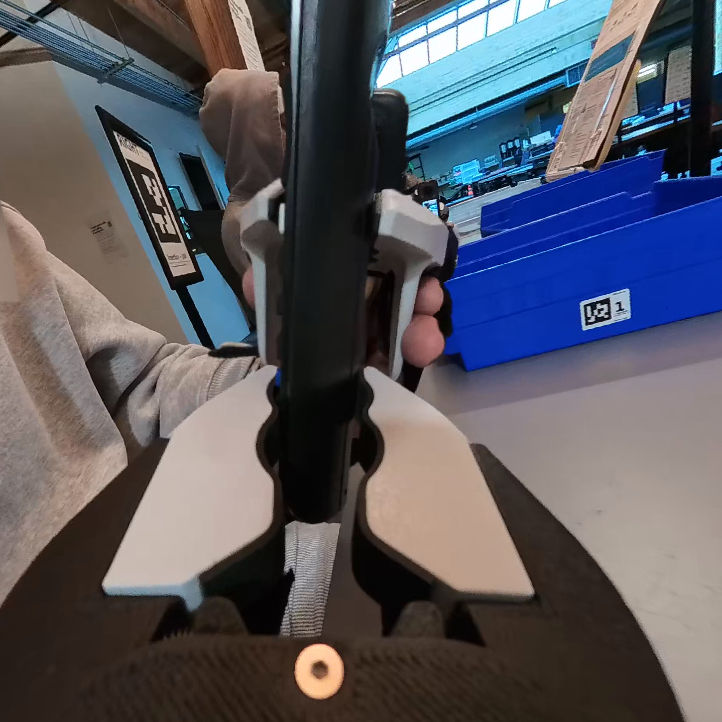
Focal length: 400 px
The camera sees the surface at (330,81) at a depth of 9.1 cm.
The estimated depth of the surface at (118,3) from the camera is 346.9 cm.
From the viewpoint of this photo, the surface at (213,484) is 7.8 cm away.
